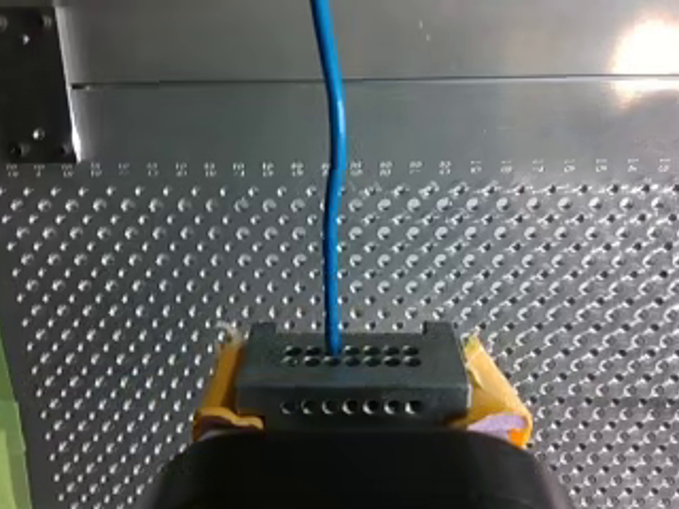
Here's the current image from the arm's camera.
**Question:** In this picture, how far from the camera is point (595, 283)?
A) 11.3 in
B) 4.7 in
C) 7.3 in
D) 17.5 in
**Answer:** D)

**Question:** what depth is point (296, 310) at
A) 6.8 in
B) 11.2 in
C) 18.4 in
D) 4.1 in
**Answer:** C)

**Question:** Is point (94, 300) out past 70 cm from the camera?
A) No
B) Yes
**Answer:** A)

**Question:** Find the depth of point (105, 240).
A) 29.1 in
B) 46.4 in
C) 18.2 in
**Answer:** C)

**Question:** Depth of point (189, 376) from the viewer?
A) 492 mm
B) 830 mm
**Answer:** A)

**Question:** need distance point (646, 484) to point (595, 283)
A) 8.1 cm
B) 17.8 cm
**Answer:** B)

